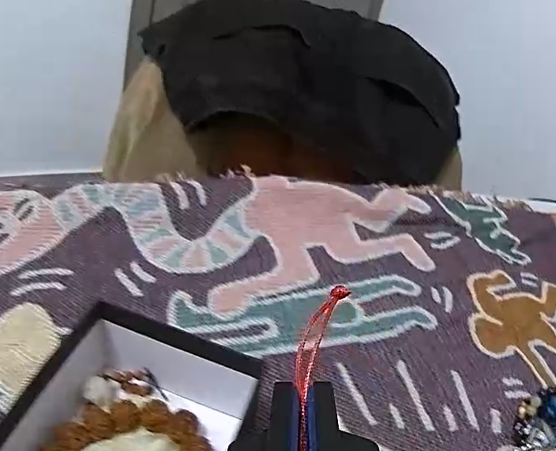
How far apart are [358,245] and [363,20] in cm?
44.6

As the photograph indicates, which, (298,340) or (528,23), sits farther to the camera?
(528,23)

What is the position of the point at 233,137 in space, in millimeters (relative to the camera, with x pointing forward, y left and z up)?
(657, 61, 121)

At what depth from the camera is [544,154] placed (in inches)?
41.86

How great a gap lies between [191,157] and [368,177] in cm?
24.5

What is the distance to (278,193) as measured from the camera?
0.466 metres

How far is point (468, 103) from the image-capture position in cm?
131.1

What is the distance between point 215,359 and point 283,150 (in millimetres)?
535

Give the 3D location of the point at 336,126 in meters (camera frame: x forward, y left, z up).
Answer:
(0.679, -0.081, 0.141)

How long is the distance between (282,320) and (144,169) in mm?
332

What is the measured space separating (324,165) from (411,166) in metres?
0.130

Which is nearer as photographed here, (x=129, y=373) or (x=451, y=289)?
(x=129, y=373)

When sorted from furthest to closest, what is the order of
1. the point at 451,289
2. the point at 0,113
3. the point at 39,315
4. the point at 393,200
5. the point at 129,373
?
the point at 0,113 → the point at 393,200 → the point at 451,289 → the point at 39,315 → the point at 129,373

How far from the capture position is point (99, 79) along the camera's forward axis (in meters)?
1.533

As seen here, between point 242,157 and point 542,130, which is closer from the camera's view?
point 242,157

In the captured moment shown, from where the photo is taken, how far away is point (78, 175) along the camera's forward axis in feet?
5.575

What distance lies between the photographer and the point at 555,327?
42.0cm

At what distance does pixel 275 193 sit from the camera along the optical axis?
0.465 metres

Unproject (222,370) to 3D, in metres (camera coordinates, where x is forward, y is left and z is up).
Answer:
(0.259, 0.031, -0.080)

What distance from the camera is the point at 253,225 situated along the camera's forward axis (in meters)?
0.446

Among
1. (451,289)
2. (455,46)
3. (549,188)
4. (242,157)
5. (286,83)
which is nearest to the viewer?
(451,289)

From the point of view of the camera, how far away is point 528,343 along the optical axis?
1.289ft

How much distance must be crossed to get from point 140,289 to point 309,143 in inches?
16.15
